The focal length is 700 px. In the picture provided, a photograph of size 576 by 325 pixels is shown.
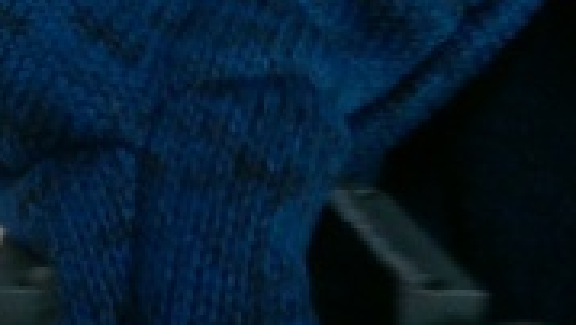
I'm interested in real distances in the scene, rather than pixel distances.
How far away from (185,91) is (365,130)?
0.03 m

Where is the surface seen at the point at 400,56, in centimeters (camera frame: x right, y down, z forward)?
(1.5, -1.5, 10.5)

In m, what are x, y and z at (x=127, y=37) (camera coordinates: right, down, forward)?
(-0.021, -0.017, 0.092)

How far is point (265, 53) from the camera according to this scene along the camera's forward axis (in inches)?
3.66

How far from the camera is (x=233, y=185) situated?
86mm

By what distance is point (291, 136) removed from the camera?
9.0 cm

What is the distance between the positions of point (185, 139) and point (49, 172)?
0.059 feet

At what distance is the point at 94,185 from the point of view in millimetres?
84

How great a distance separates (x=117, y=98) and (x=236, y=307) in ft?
0.10

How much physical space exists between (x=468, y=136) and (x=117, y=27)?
68 millimetres

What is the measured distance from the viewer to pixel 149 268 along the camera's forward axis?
0.08 m

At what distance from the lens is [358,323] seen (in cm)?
8.5

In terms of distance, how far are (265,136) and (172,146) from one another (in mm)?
12

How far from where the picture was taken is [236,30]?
94 mm

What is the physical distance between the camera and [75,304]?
0.08m

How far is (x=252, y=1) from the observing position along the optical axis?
96 mm

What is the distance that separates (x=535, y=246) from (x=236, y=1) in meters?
0.07

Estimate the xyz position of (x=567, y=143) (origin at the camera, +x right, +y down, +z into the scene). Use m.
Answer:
(0.044, -0.003, 0.125)
